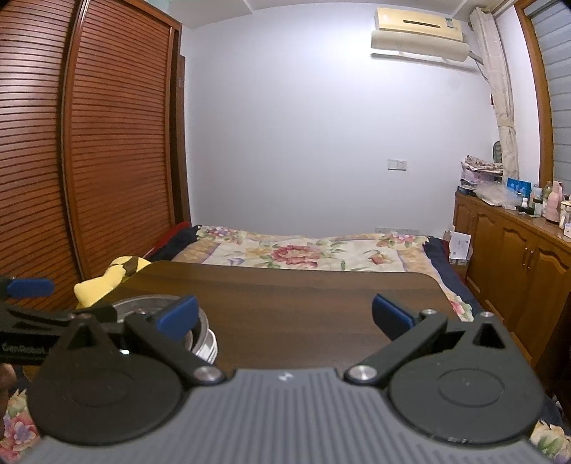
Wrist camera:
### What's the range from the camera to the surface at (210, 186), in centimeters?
240.1 centimeters

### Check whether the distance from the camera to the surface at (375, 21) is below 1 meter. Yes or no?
No

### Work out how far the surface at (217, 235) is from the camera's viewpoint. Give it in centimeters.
155.4 centimeters

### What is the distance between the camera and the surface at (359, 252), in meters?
1.363 meters

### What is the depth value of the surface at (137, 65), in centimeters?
93.5 centimeters

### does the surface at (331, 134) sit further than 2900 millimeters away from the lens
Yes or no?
No

